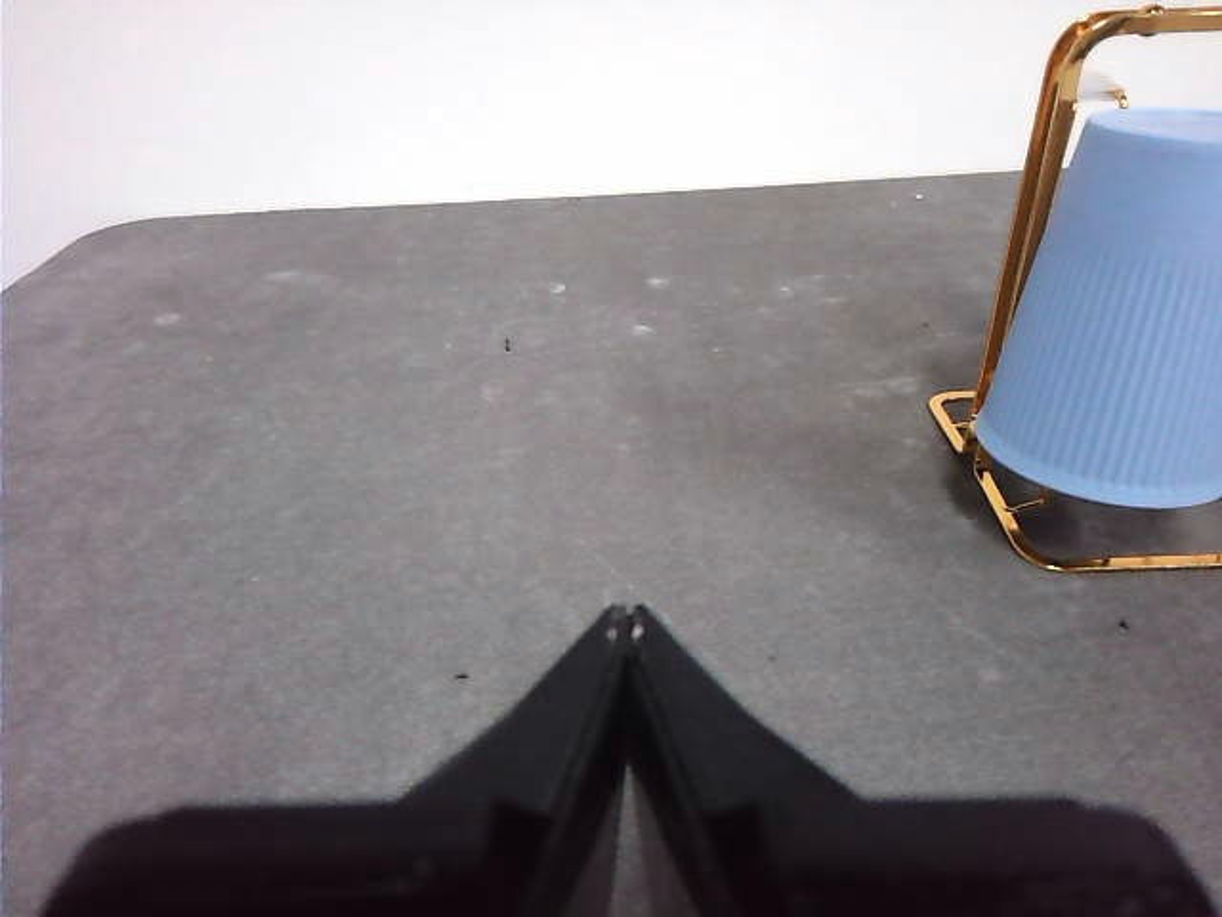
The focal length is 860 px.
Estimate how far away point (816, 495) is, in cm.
35.5
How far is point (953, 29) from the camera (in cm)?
67.1
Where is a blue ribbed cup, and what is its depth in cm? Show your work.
Pixel: (1100, 409)
Edge pixels: (1098, 115), (1098, 501)
Span in pixels = 501 − 115 = 386 px
Actual span ≈ 11.6 cm
Distance from the camera = focal length × actual span ÷ span in pixels = 860 × 11.6 ÷ 386 = 25.8 cm
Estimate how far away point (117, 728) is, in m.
0.267
